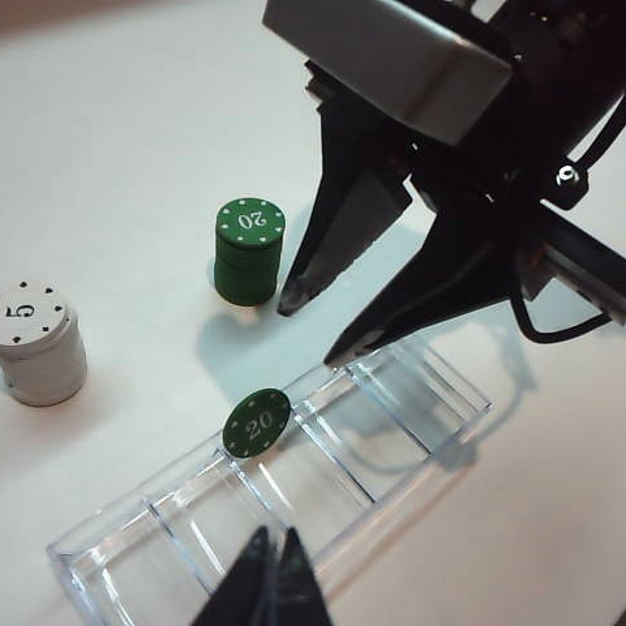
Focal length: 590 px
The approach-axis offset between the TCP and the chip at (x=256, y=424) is 158 millimetres.
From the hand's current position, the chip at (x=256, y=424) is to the left.
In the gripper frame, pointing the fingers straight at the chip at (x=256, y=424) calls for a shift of 29 millimetres to the left and 104 millimetres down.
